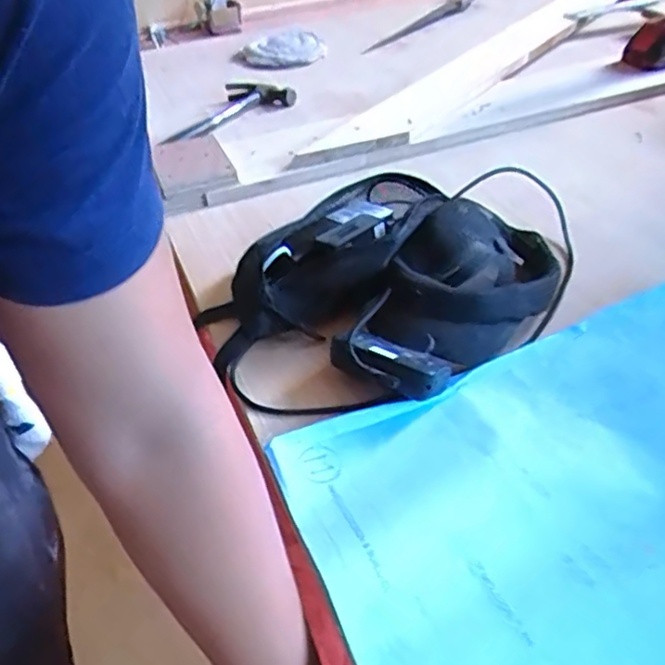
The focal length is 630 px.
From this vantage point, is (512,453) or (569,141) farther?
(569,141)

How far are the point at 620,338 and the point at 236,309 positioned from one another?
0.359 m

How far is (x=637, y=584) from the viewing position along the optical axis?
40.4cm

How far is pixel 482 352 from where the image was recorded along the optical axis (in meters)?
0.579

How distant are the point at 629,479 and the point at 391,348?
209 mm

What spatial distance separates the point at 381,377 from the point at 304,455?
0.092 m

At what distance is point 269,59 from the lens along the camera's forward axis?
1.320 metres

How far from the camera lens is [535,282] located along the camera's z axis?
598 mm

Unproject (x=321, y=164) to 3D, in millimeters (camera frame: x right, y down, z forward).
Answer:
(-16, -238, 905)

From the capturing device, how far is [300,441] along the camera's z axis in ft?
1.684

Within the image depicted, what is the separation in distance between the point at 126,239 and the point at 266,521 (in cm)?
20.2

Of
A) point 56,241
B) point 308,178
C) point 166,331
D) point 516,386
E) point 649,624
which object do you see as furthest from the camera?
point 308,178

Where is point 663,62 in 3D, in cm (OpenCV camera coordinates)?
(58.5, -47.7, 114.9)

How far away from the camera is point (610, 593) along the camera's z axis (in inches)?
15.85

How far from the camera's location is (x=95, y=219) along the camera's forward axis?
0.273m

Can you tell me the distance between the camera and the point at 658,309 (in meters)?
0.576

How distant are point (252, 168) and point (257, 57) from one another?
507mm

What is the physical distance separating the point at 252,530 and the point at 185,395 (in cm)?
10.5

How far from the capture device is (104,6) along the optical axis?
9.29 inches

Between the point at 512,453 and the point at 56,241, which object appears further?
the point at 512,453

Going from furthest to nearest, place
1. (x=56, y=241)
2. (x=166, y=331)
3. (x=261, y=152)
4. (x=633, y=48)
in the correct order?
(x=633, y=48) → (x=261, y=152) → (x=166, y=331) → (x=56, y=241)

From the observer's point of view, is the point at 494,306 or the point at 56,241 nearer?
the point at 56,241

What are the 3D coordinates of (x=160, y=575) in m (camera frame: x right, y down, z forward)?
(-0.105, 0.149, 0.380)
